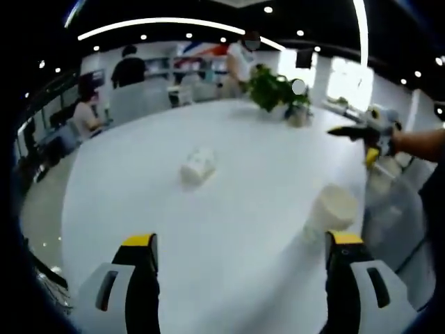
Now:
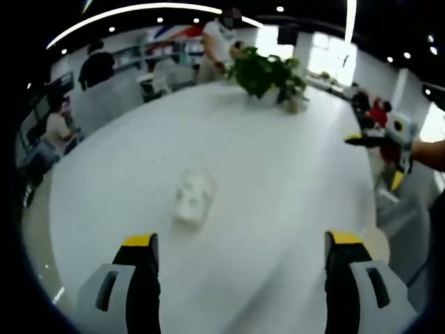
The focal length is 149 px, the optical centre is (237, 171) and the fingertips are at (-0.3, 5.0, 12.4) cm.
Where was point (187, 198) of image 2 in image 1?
[194, 158]
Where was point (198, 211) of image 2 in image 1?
[201, 168]
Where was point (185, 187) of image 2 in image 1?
[193, 151]
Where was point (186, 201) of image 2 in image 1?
[193, 160]
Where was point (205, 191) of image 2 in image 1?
[209, 159]
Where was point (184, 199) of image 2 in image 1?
[191, 159]
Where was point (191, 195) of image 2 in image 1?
[198, 156]
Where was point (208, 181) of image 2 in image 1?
[213, 155]
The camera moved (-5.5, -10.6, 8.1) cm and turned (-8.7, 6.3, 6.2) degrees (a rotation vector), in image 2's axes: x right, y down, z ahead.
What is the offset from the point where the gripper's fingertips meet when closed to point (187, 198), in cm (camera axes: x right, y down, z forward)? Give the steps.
Same point in image 1: (194, 158)
Lens distortion: small
Corrected for the turn = (194, 158) rotated by (8.7, -6.3, -6.2) degrees = (172, 140)
Shift in y = 140 - 198 = -58 px
Pixels from centre = 140 - 171 = -31 px
Depth = (focal length * move down - pixels from centre * move ahead) / shift = (149 * (-10.6) - (-31) * 8.1) / (-58) = (-1579.4 - (-251.1)) / (-58) = -1328.3 / (-58) = 22.9 cm
Right of the camera ≈ -8.2 cm
Down from the camera ≈ 4.4 cm
Offset = (right, down, depth) - fingertips = (-8.2, 4.4, 22.9) - (-0.3, 5.0, 12.4) = (-7.9, -0.6, 10.5) cm
Would the fingertips close on that exact spot? no
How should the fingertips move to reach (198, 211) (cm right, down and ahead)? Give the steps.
Same point in image 1: (201, 168)
Lens distortion: small
Corrected for the turn = (201, 168) rotated by (8.7, -6.3, -6.2) degrees = (181, 150)
Shift in y = 150 - 211 = -61 px
Pixels from centre = 150 - 171 = -21 px
Depth = (focal length * move down - pixels from centre * move ahead) / shift = (149 * (-10.6) - (-21) * 8.1) / (-61) = (-1579.4 - (-170.1)) / (-61) = -1409.3 / (-61) = 23.1 cm
Right of the camera ≈ -6.4 cm
Down from the camera ≈ 6.5 cm
Offset = (right, down, depth) - fingertips = (-6.4, 6.5, 23.1) - (-0.3, 5.0, 12.4) = (-6.1, 1.5, 10.7) cm
Would the fingertips close on that exact spot? no
